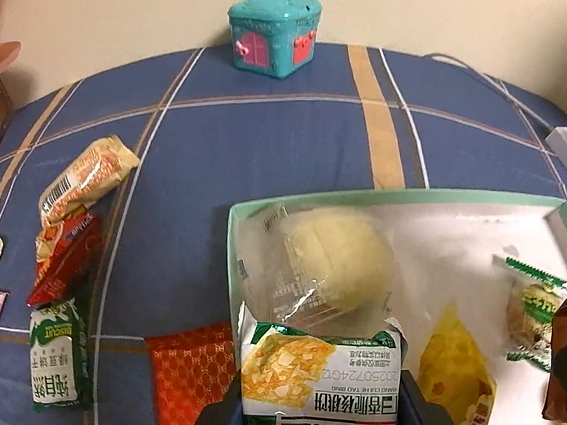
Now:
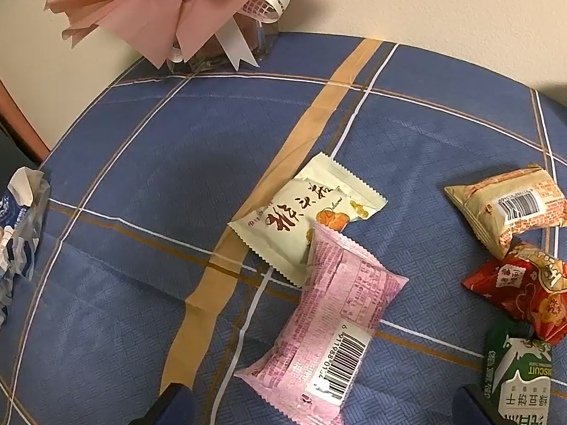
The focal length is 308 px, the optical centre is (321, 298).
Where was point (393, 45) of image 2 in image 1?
[77, 84]
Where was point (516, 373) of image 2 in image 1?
[36, 340]
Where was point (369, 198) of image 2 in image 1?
out of view
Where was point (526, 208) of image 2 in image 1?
[58, 193]
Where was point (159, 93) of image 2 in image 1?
out of view
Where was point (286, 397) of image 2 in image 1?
out of view
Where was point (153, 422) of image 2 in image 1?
on the gripper
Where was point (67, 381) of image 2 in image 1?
out of view
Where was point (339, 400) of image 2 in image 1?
out of view
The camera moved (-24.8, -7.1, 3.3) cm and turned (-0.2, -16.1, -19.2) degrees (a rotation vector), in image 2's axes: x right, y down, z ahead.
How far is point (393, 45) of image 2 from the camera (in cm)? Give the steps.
Match in image 1: (77, 84)
Lens distortion: too large to triangulate
Depth by eye: about 29.8 cm
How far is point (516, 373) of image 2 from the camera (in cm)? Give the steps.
Match in image 1: (36, 340)
Lens distortion: too large to triangulate
Depth by eye: about 14.4 cm
